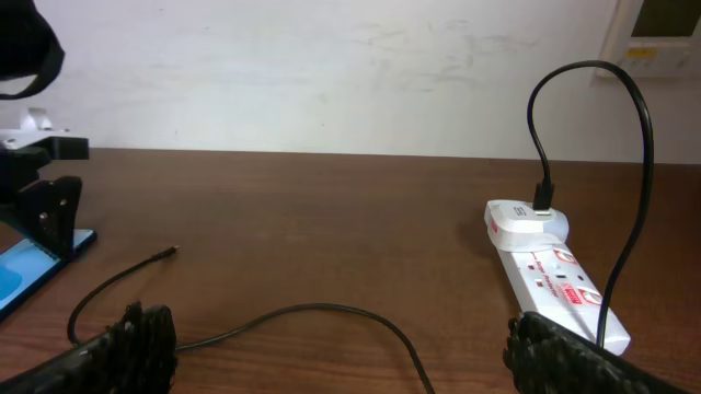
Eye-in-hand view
1. How far away from the viewer does the socket at (553, 273) sit?
The camera is 323 millimeters from the socket at (553, 273).
2. From where this photo was taken, how far away is the white wall at (328, 66)?
Depth: 564 millimeters.
3. Farther one, point (229, 220) or point (385, 369)?
Point (229, 220) sits farther back.
4. Find the depth of point (466, 26).
Roughly 523 millimeters.
